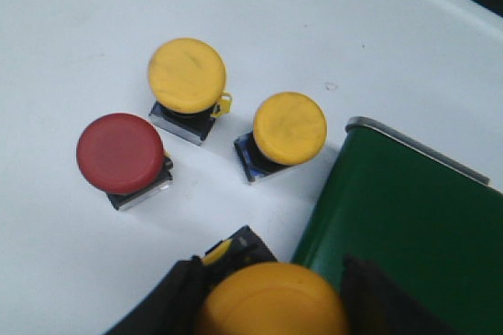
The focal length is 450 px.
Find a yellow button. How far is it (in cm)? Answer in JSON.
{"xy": [289, 120], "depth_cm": 22.5}
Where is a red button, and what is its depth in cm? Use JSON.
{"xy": [120, 152], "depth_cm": 20.8}
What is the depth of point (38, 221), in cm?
26.5
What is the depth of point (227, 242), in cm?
14.0
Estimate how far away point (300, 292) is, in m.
0.107
